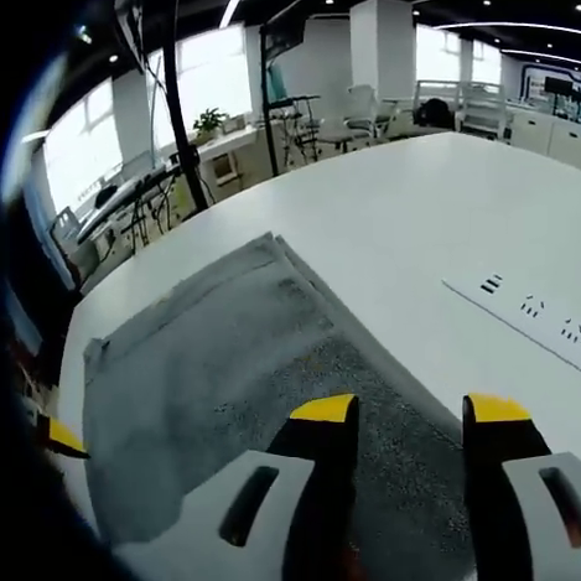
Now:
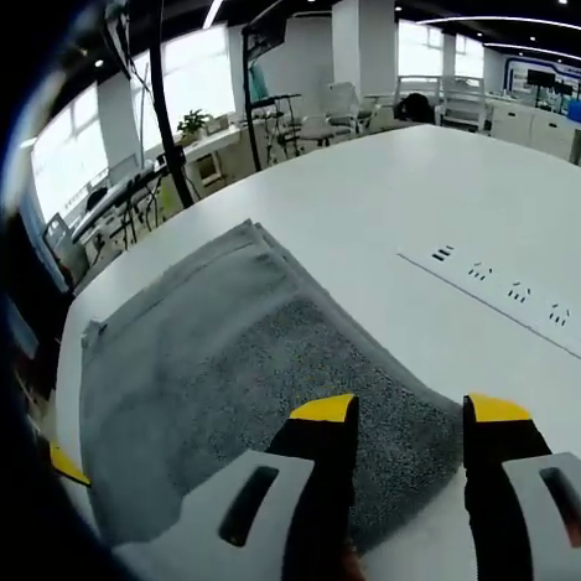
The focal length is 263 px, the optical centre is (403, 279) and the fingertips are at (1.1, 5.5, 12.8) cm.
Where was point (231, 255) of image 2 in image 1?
[250, 275]
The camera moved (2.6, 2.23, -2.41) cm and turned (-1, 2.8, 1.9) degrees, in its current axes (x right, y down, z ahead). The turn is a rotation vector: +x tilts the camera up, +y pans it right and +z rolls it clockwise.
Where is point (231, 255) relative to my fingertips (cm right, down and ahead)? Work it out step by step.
Match in image 1: (250, 275)
Lens distortion: too large to triangulate
Estimated depth: about 26.2 cm
Right of the camera: about -20.5 cm
Down from the camera: about -2.8 cm
From the fingertips = (right, down, depth) - fingertips = (-20.5, -2.8, 26.2) - (1.1, 5.5, 12.8) = (-21.6, -8.3, 13.4) cm
Would the fingertips close on that exact spot? no
